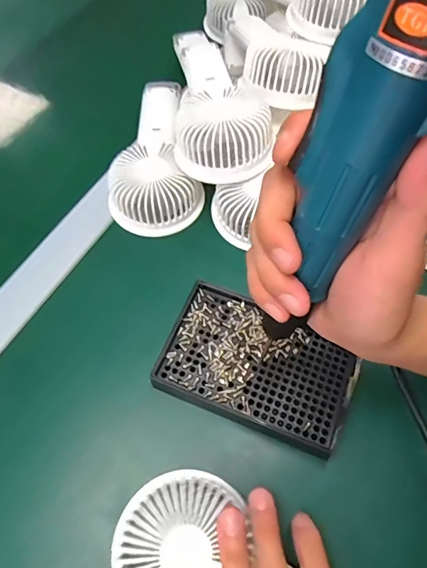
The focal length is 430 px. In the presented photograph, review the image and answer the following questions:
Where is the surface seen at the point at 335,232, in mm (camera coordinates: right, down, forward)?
(54, -23, 189)

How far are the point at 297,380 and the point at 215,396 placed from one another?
62mm

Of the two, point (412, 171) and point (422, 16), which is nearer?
point (422, 16)

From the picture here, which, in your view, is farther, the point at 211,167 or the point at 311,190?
the point at 211,167

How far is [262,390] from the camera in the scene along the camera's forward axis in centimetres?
30.9

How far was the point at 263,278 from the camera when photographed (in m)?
0.218

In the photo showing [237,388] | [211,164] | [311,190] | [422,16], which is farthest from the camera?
[211,164]

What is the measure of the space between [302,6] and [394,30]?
291 millimetres

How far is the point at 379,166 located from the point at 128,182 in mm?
252

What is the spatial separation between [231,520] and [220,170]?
0.833 feet

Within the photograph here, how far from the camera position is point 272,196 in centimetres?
20.2

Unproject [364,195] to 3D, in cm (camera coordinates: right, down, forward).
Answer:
(6.2, -3.6, 17.5)

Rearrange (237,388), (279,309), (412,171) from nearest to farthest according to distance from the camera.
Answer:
1. (412,171)
2. (279,309)
3. (237,388)

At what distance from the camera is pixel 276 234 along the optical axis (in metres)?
0.199

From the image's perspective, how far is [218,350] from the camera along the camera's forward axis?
322 millimetres

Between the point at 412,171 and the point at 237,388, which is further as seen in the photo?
the point at 237,388

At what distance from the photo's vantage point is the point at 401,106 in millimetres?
149

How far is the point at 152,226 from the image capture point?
384 mm

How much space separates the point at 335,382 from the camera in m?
0.311

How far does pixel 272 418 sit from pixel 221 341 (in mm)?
68

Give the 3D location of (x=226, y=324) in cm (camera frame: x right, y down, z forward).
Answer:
(1.0, 3.1, 33.3)

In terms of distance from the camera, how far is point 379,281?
0.191 m

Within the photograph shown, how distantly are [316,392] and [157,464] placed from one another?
65.4cm
